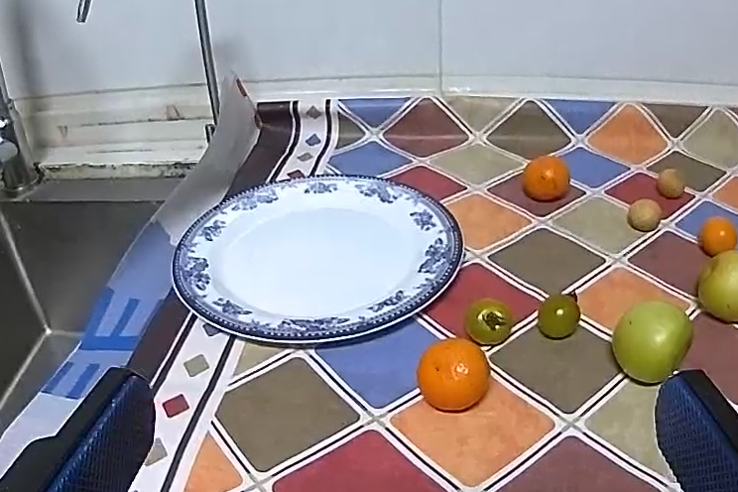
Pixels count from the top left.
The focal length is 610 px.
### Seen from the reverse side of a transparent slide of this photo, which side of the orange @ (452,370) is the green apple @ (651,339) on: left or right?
left

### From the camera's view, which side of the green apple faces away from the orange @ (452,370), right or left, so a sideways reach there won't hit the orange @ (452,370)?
right

